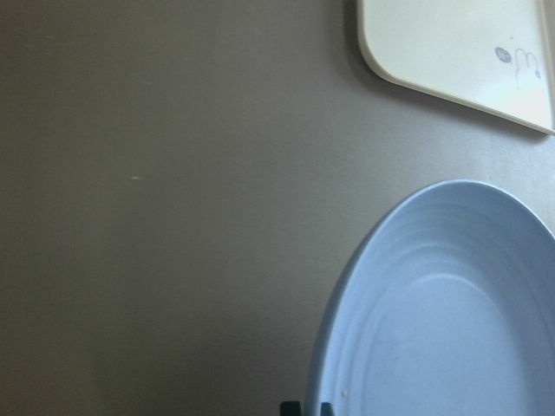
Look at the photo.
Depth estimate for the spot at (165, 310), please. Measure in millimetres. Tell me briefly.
The range from the camera to the spot at (165, 310) is 209 millimetres.
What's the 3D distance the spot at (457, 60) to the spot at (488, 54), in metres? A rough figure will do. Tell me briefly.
Going straight from the spot at (457, 60) to the spot at (488, 54) covers 0.06 metres.
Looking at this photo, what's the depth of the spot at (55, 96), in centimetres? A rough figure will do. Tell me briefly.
From where the picture was taken, the spot at (55, 96) is about 20 centimetres away.
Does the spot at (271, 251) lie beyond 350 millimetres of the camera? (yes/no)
No
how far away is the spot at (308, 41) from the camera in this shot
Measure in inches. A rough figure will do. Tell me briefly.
The z-distance from the camera to the spot at (308, 41) is 11 inches.
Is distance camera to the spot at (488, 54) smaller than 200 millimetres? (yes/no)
No
